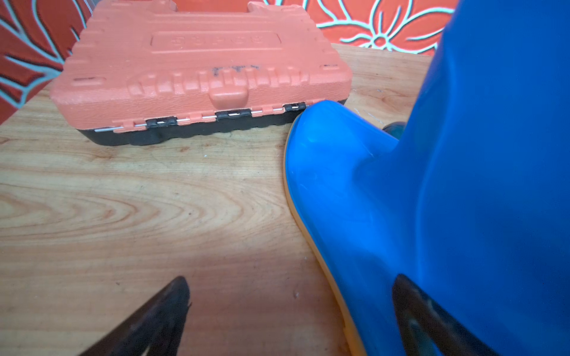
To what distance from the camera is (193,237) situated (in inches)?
6.81

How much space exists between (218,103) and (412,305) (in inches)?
7.90

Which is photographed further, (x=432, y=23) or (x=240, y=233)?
(x=432, y=23)

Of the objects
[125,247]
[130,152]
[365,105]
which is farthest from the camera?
[365,105]

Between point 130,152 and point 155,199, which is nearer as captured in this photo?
point 155,199

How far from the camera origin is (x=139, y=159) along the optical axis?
207 millimetres

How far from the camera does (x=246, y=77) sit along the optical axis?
0.20 meters

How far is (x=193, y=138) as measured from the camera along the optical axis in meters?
0.23

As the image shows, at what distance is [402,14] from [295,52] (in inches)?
13.39

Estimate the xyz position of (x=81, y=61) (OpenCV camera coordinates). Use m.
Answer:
(-0.195, -0.098, 0.188)

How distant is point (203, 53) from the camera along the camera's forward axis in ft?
0.71

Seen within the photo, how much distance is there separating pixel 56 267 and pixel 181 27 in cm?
25.6

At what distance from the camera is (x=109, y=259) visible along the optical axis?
15.7 centimetres

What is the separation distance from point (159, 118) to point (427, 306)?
232 millimetres

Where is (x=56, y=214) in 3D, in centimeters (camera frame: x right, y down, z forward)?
(-19.8, 3.4, 17.0)

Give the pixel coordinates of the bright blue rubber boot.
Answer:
(447, 184)

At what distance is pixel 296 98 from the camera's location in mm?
221

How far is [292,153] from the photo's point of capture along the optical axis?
8.02 inches
